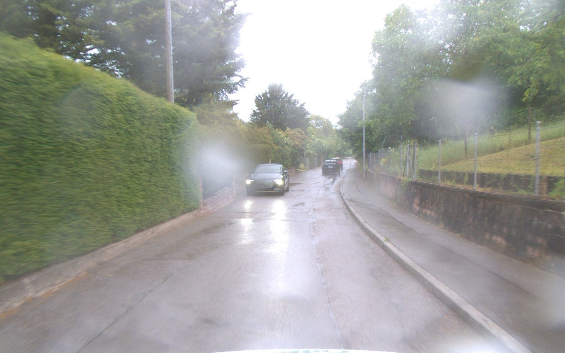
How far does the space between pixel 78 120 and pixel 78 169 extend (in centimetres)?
65

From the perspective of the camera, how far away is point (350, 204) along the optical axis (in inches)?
699

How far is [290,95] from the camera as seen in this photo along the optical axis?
46.7m

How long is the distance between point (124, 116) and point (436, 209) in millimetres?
7902

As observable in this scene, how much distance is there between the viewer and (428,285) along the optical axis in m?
6.44

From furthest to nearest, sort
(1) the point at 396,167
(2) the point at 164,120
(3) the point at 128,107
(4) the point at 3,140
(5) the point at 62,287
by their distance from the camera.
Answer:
(1) the point at 396,167 > (2) the point at 164,120 > (3) the point at 128,107 > (5) the point at 62,287 > (4) the point at 3,140

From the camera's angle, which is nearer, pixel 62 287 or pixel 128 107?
pixel 62 287

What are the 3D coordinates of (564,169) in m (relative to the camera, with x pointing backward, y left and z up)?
(-8.01, -4.67, 0.06)

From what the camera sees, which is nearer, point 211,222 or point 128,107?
point 128,107

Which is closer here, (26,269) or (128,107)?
(26,269)

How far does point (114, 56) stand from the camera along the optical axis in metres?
18.2

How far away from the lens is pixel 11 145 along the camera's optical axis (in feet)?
16.2

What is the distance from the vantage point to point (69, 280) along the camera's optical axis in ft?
20.8

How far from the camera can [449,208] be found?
11057 mm

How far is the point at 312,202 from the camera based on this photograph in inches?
767

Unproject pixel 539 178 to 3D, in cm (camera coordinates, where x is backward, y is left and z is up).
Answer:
(-765, -406, -8)

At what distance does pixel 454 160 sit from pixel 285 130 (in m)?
29.3

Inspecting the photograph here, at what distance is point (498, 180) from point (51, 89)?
7997 mm

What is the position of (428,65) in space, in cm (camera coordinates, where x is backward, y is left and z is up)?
(-2694, -798, 586)

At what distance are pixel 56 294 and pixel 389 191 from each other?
595 inches

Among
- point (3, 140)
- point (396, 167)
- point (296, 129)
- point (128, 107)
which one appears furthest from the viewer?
point (296, 129)

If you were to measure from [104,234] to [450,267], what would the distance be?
532 cm

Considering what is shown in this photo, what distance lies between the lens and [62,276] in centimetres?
613
